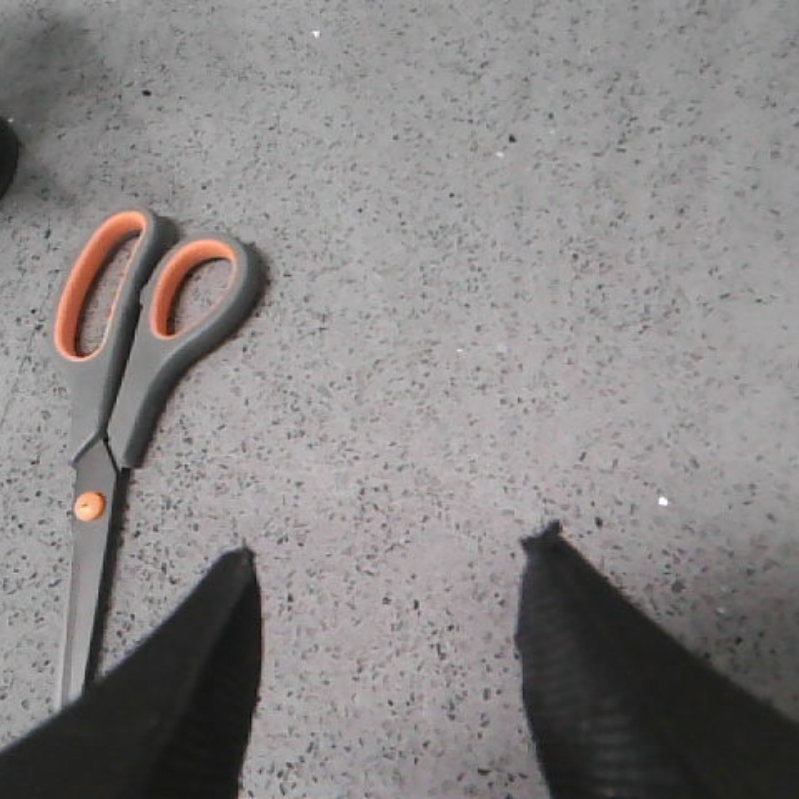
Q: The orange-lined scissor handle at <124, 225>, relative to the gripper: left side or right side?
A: Left
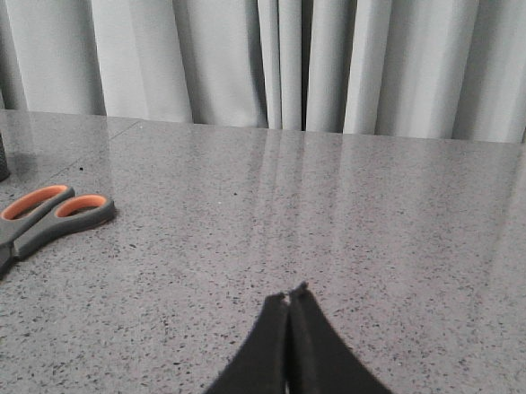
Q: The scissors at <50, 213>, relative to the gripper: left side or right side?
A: Left
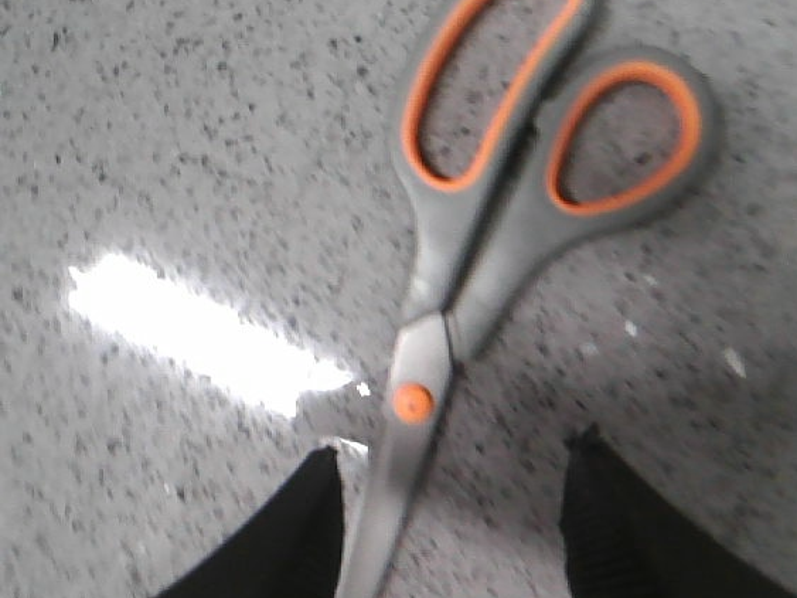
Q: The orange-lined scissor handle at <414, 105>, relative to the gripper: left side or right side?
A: Left
